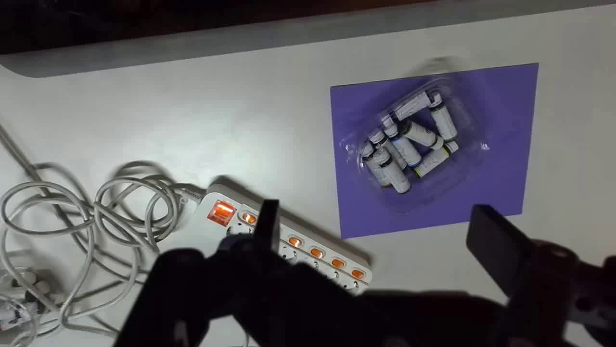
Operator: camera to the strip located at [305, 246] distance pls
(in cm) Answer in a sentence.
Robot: The depth of the strip located at [305, 246] is 57.3 centimeters.
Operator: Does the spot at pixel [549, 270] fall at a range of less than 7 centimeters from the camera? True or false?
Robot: False.
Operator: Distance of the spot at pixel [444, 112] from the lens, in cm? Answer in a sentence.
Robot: In this image, the depth of the spot at pixel [444, 112] is roughly 52.8 centimeters.
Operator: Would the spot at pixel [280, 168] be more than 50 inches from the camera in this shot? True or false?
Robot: False.
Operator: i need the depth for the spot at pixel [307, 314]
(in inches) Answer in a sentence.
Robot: The distance between the lens and the spot at pixel [307, 314] is 3.3 inches.
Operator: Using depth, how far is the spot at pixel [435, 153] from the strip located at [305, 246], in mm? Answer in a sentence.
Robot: A straight line from the spot at pixel [435, 153] to the strip located at [305, 246] would be 254 millimeters long.
